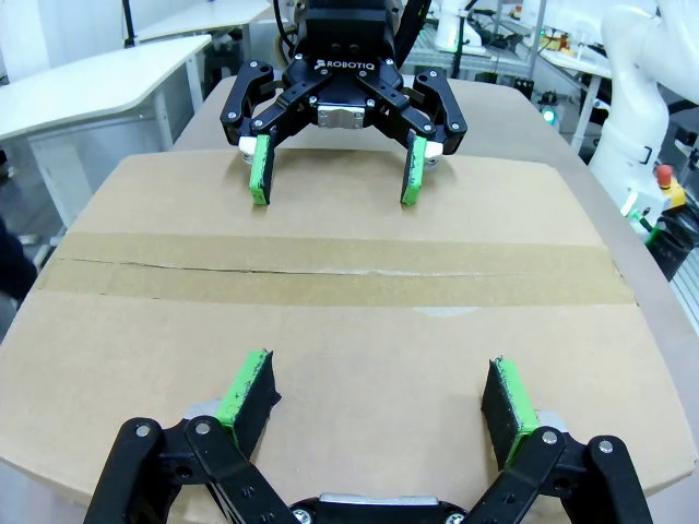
1. If you measured from the camera, would pixel x=141, y=35 or pixel x=383, y=202 be closer?
pixel x=383, y=202
2. From where this photo was taken, how far away is pixel x=606, y=43? Give it in cm. A rough figure will do.
50 cm
3. Need depth of pixel x=648, y=154 from the camera. Give it in cm. A rough figure will do.
49 cm
4. Guess how far pixel x=132, y=51 is from the lens. Give it in cm. A rough figure will do.
101 cm
